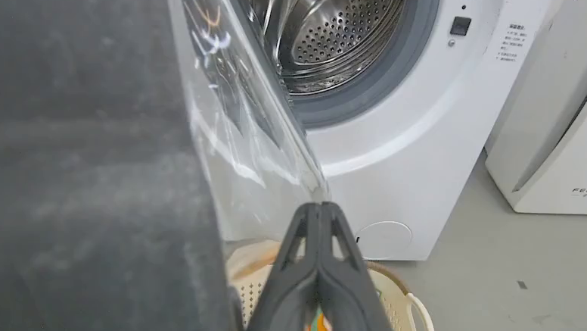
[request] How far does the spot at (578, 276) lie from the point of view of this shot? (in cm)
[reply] 74.4cm
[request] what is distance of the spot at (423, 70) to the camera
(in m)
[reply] 0.494m
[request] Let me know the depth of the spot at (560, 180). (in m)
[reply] 0.806m
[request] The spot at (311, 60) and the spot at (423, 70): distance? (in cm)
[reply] 40.0cm
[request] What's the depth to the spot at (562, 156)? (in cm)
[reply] 76.0cm
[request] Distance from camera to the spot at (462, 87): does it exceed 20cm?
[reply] yes
